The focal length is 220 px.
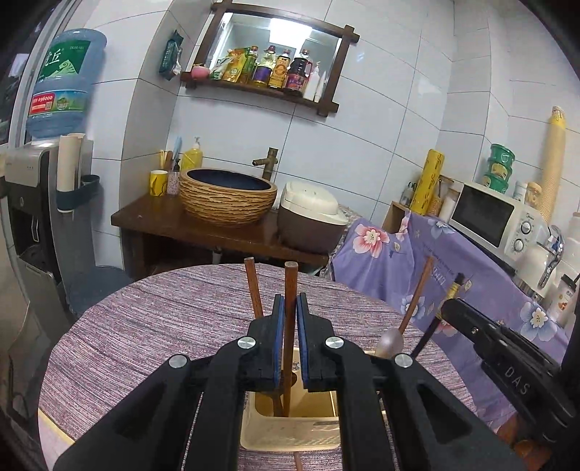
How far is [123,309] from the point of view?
30.5 cm

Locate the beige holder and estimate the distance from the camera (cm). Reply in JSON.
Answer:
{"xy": [290, 431], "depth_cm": 13.5}

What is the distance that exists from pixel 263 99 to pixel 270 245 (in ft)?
2.39

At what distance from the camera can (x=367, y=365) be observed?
0.06 m

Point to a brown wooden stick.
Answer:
(290, 290)

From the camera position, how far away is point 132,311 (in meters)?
0.31

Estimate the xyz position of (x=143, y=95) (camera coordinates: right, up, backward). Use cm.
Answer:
(-53.5, 53.8, -53.7)

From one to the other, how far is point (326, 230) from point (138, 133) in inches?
31.24

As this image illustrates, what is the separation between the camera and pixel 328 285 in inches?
22.60

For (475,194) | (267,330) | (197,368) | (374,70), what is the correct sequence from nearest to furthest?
1. (197,368)
2. (267,330)
3. (475,194)
4. (374,70)

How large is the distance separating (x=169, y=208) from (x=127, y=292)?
0.51 meters

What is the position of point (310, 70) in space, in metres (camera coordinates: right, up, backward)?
(0.090, 0.790, -0.786)

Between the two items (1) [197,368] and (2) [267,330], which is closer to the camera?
(1) [197,368]

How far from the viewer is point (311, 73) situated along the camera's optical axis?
0.80 m

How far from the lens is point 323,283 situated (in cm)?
58.1

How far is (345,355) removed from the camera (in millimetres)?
69

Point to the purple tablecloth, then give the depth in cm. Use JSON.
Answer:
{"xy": [152, 326], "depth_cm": 30.5}

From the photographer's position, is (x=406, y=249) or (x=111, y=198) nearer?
(x=111, y=198)

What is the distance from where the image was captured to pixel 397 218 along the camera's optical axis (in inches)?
46.12

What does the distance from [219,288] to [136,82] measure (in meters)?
0.74

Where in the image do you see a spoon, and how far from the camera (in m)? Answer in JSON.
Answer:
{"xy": [390, 342], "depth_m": 0.186}
